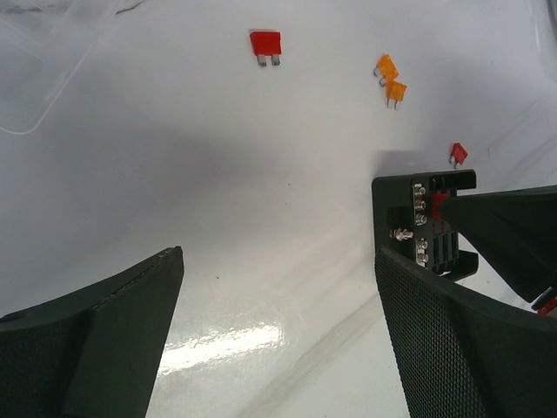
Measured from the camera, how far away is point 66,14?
14.8 centimetres

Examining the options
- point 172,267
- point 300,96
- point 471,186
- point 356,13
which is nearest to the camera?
point 172,267

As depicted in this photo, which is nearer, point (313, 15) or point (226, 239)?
point (226, 239)

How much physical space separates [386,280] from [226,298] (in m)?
0.096

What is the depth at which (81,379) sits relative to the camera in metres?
0.076

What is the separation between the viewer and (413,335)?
108mm

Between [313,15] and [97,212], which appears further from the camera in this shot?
[313,15]

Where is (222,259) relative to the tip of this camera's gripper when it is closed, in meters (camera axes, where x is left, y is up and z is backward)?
(0.025, -0.010, -0.042)

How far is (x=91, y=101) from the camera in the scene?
154mm

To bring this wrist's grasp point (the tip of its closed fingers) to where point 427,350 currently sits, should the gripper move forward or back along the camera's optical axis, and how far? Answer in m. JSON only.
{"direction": "back", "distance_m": 0.052}

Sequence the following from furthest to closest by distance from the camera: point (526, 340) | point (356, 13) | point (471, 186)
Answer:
point (471, 186), point (356, 13), point (526, 340)

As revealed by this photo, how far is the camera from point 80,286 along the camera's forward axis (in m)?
0.155

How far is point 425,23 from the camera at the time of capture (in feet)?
0.928

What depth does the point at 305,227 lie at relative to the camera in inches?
8.75

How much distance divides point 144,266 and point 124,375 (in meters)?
0.034

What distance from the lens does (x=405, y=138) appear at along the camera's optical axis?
274 millimetres

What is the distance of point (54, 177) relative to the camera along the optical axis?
14.8cm

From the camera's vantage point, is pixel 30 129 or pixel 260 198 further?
pixel 260 198

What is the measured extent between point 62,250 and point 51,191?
0.026 m

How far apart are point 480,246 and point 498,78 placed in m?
0.232

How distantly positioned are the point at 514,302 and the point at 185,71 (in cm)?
42.9

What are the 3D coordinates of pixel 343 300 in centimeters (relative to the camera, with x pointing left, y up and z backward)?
(-4.6, -6.4, -24.3)

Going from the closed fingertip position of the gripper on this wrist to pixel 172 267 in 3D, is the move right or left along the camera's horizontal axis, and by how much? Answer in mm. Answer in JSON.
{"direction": "left", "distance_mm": 36}

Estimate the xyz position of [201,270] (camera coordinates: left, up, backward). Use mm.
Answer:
(42, -33, -185)

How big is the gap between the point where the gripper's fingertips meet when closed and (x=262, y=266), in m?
0.058

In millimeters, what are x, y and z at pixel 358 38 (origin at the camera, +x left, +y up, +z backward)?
(-57, 123, -242)

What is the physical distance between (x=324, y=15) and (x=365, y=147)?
0.306 feet
